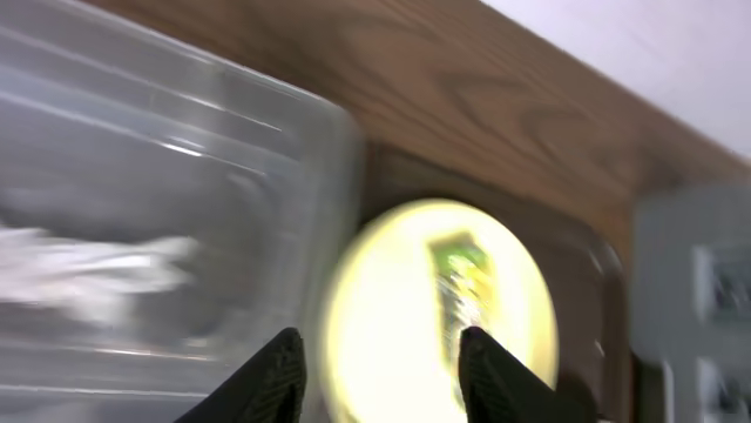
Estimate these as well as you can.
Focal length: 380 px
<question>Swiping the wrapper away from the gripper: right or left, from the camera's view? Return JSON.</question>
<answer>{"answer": "right"}</answer>
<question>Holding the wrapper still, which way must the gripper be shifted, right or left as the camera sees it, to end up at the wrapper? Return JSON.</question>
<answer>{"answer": "right"}</answer>
